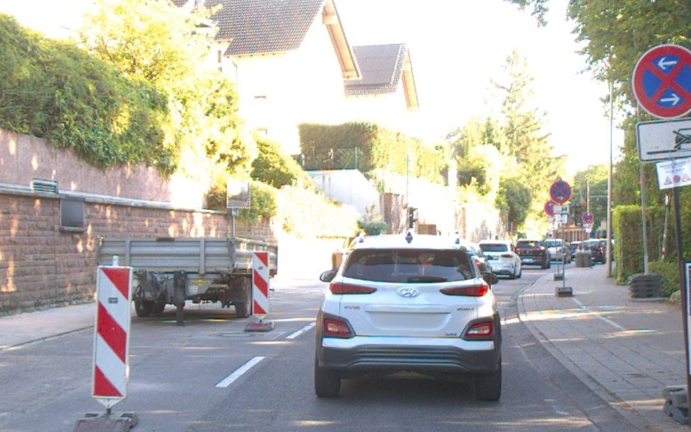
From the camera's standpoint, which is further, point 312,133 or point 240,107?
point 312,133

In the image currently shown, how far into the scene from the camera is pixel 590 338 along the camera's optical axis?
1695 centimetres

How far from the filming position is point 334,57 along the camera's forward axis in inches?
2835

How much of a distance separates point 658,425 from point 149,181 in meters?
26.0

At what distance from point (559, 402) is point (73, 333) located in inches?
385

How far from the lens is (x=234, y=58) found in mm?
64766

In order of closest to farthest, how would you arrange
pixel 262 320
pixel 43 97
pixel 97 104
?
1. pixel 262 320
2. pixel 43 97
3. pixel 97 104

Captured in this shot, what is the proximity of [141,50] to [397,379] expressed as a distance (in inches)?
1055

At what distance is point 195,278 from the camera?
20.4 metres

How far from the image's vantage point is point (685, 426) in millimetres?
8988

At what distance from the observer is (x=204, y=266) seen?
66.6ft

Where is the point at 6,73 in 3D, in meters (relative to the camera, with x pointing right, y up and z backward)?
(-7.01, 2.80, -23.55)

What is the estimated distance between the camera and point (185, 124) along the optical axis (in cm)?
3749

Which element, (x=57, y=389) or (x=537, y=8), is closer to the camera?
(x=57, y=389)

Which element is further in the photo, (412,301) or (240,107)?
(240,107)

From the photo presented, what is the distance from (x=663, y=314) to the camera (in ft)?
69.6

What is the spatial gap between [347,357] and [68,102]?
1834 cm

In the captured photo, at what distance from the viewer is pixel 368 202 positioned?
201 feet

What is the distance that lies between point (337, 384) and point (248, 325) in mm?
8779

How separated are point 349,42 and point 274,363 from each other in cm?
5881

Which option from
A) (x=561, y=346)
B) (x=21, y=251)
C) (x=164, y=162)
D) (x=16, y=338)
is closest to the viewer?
(x=561, y=346)

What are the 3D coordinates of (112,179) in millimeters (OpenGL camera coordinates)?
(-6239, 924, -30582)

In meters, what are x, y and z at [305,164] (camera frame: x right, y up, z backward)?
(-2.26, 2.74, -63.37)
